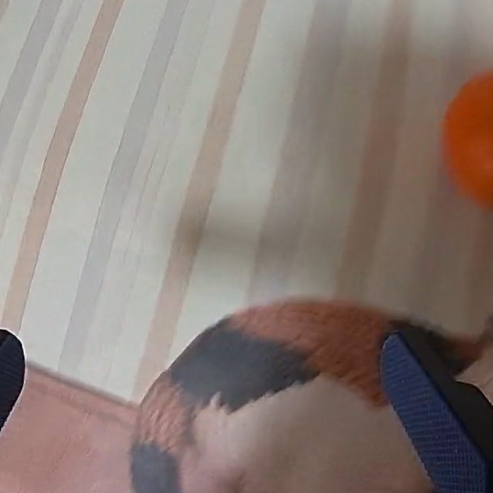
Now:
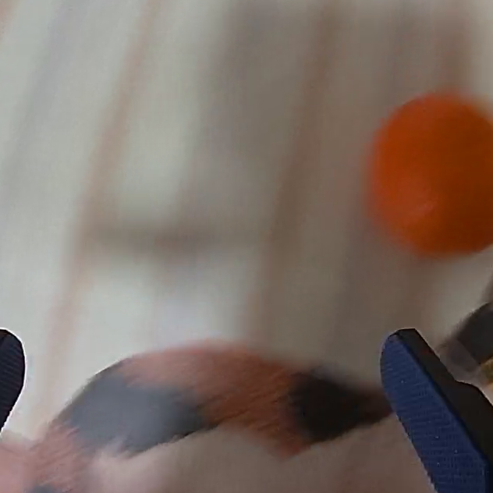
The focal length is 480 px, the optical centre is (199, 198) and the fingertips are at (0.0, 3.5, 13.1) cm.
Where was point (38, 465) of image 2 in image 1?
[141, 424]
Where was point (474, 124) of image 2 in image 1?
out of view
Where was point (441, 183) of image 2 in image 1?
out of view
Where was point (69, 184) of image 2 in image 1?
[175, 166]
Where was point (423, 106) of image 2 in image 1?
[487, 82]
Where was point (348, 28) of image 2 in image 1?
[416, 29]
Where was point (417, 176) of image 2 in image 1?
[486, 141]
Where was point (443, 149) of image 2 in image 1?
out of view
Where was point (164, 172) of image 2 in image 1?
[261, 153]
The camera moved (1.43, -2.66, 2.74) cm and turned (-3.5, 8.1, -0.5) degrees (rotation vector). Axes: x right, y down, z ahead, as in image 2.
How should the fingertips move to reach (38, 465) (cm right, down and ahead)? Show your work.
Match in image 1: (141, 424)
Lens distortion: too large to triangulate
Depth: about 19.1 cm
Right of the camera: about -7.6 cm
Down from the camera: about 12.6 cm
From the fingertips = (right, down, depth) - fingertips = (-7.6, 12.6, 19.1) - (0.0, 3.5, 13.1) = (-7.6, 9.1, 6.0) cm
Would the fingertips close on that exact spot? no
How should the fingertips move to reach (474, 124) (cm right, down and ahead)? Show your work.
Match in image 1: out of view, so can't triangulate
Depth: about 15.8 cm
Right of the camera: about 10.4 cm
Down from the camera: about -2.8 cm
From the fingertips = (right, down, depth) - fingertips = (10.4, -2.8, 15.8) - (0.0, 3.5, 13.1) = (10.4, -6.3, 2.7) cm
Would the fingertips close on that exact spot? no
